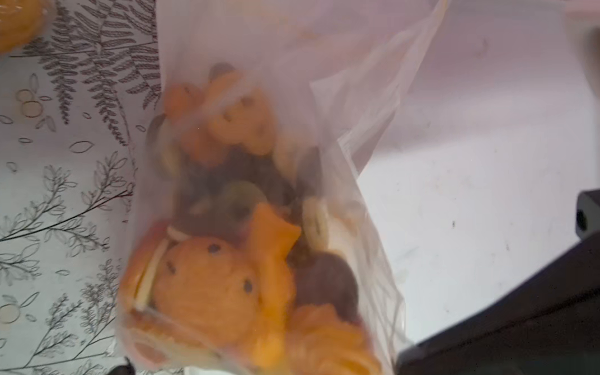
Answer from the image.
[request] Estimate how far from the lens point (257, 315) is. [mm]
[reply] Roughly 136 mm.
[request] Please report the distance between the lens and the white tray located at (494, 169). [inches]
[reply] 11.4 in or so.
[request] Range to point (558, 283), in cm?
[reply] Maybe 10.5 cm.
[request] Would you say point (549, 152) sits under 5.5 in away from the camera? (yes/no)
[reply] No
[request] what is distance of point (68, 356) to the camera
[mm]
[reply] I'd say 200 mm.
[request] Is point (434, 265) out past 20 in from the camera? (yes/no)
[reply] No
